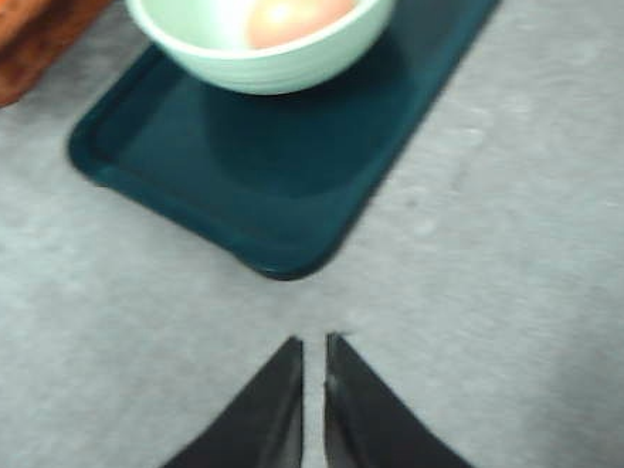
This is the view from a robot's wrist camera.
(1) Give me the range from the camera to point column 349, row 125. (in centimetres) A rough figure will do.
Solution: Estimated at 31 cm.
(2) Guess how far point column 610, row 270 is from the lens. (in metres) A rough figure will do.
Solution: The camera is 0.26 m from point column 610, row 270.
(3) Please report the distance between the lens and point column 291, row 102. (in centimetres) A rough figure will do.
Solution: Point column 291, row 102 sits about 33 cm away.
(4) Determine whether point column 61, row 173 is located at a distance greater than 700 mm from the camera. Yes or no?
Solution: no
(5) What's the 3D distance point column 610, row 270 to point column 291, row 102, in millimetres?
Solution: ~169 mm
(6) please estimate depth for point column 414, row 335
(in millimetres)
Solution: Somewhere near 263 mm.
